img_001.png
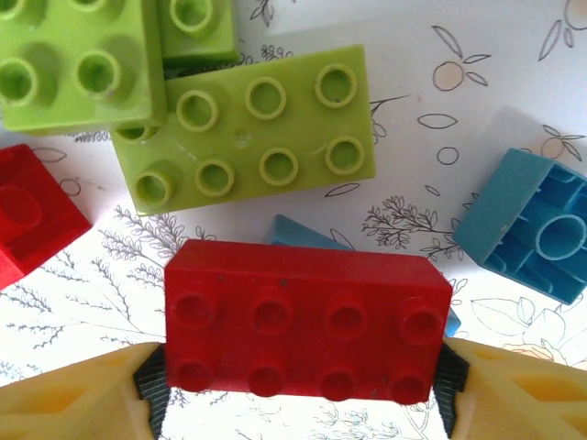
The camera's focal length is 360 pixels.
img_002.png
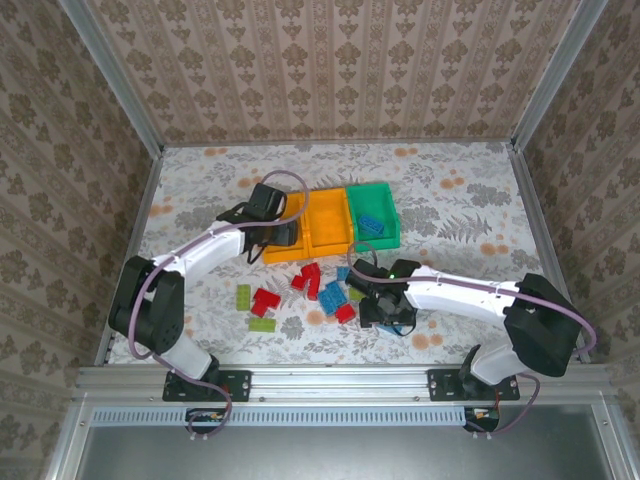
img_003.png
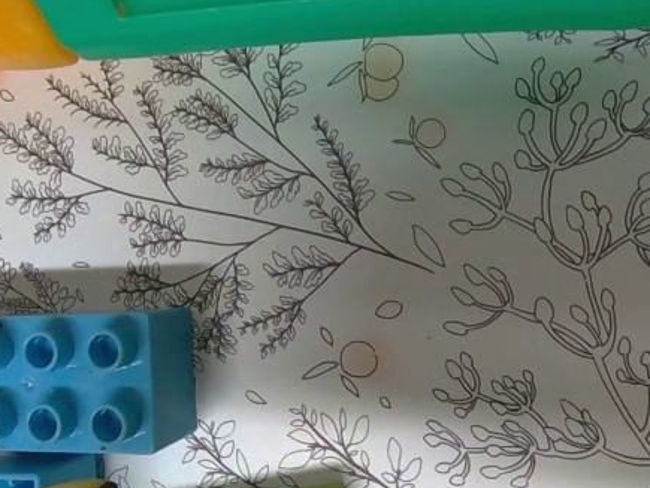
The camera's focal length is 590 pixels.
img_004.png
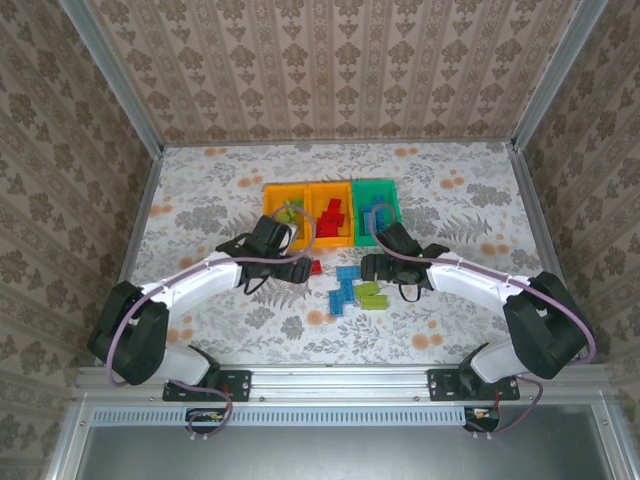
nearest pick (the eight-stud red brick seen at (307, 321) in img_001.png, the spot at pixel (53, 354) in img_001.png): the eight-stud red brick seen at (307, 321) in img_001.png
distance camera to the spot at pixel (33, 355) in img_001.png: 13.4 centimetres
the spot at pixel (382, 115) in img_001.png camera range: 10.4 centimetres
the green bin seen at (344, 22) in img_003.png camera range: 10.8 centimetres
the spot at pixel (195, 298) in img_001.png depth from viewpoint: 7.8 centimetres
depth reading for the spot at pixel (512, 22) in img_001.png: 9.5 centimetres
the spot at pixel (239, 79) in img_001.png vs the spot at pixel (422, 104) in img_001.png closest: the spot at pixel (239, 79) in img_001.png
